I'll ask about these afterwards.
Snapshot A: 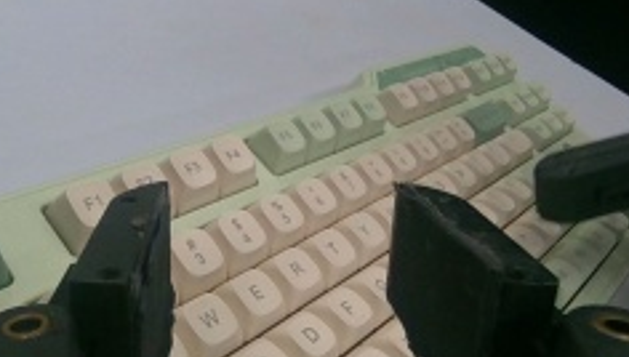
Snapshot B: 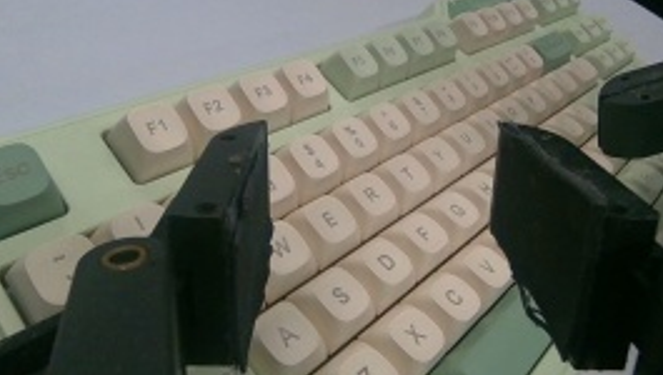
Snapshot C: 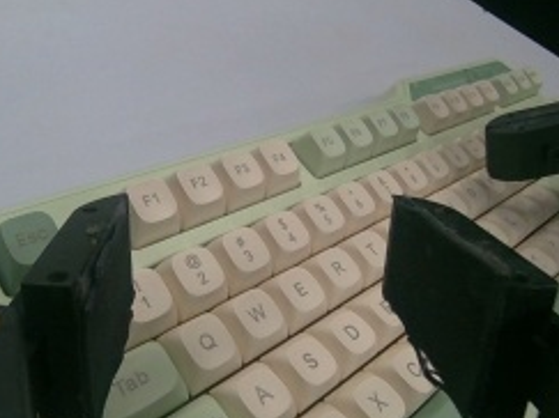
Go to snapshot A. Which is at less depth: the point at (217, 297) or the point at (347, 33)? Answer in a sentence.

That would be the point at (217, 297).

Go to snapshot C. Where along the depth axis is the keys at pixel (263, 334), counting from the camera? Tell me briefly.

14 cm.

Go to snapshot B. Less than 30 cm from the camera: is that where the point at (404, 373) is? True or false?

true

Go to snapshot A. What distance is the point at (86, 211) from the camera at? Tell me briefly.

Roughly 15 cm from the viewpoint.

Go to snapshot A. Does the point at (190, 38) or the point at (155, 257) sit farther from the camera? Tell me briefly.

The point at (190, 38).

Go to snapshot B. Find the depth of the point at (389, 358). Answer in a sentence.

It's roughly 13 cm from the lens.

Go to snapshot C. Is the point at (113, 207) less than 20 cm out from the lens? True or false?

true

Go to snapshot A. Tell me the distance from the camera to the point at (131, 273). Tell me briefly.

Depth: 7 cm.

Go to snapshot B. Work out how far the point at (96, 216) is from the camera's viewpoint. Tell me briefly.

Close to 13 cm.

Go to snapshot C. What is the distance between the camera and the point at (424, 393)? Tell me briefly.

Looks like 15 cm.

